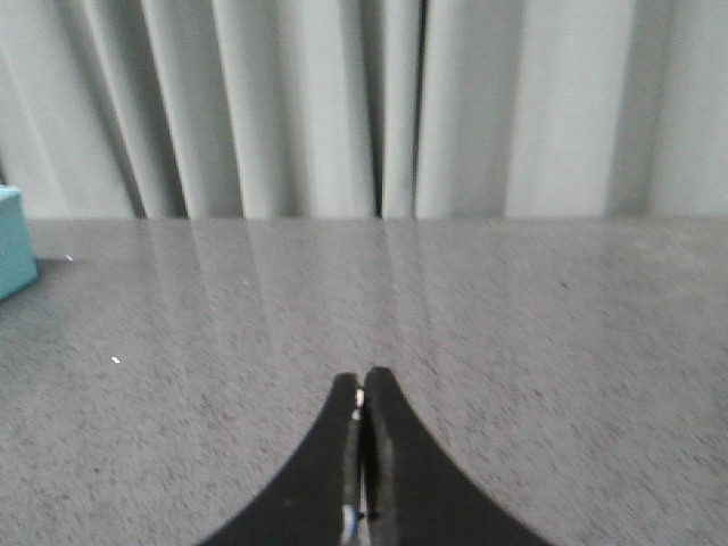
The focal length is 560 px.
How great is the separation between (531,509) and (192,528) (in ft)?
0.61

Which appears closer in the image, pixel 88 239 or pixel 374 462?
pixel 374 462

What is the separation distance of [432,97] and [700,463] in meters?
0.48

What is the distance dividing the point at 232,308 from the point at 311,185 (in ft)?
0.91

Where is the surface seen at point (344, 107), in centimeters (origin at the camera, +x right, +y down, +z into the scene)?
(-2.0, -18.8, 69.4)

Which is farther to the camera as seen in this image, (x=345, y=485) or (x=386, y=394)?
(x=386, y=394)

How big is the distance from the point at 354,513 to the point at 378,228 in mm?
652

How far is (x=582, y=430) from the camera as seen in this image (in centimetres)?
35.9

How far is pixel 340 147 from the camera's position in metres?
0.72

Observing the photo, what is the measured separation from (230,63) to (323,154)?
0.16 meters

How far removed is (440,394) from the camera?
0.40 meters

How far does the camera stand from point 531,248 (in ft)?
2.05

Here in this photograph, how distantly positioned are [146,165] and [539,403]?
2.053 feet

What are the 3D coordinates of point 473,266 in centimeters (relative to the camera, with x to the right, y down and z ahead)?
(11.9, 0.7, 59.1)

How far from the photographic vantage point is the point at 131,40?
73.5 centimetres

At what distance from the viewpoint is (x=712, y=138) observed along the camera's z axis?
65.4 centimetres

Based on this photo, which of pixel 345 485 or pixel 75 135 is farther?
pixel 75 135

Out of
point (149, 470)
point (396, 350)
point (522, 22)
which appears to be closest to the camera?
point (149, 470)

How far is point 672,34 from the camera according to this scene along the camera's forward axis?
0.62 m

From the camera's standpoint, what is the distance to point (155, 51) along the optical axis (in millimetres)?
717

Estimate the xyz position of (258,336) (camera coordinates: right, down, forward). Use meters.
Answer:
(-0.089, 0.067, 0.492)

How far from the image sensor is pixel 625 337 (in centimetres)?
45.2

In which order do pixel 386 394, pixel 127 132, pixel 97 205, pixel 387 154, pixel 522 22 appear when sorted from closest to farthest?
pixel 386 394 < pixel 522 22 < pixel 387 154 < pixel 127 132 < pixel 97 205
